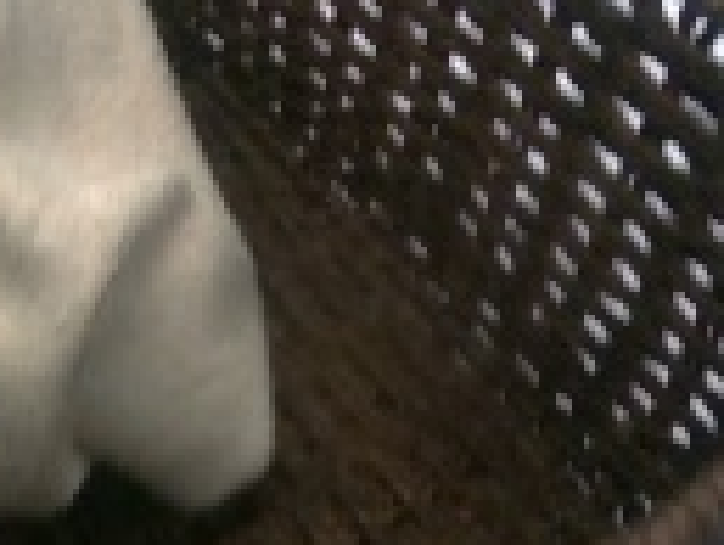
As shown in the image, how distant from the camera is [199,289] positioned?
223 mm

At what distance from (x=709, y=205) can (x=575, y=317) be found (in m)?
0.049

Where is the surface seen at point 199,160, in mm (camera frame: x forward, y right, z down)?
(240, -32, -21)

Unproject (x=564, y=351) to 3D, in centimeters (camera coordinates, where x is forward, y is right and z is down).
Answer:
(24.8, 4.1, 1.6)

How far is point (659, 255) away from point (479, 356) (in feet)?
0.226

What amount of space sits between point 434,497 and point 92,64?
0.110 meters

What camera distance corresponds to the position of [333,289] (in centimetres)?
28.4

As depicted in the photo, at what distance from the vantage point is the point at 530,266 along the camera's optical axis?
247mm

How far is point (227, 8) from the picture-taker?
304 millimetres

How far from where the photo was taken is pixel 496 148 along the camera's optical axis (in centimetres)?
24.0

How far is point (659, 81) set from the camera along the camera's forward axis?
198mm

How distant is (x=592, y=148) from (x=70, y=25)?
0.100 m

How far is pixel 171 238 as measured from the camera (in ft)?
0.717

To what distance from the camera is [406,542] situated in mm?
245

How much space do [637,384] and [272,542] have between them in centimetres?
7.8

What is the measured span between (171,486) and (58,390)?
5.3cm

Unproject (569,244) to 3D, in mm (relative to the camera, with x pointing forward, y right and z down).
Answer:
(233, 40, -5)

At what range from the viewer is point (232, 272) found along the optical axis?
23.2 cm
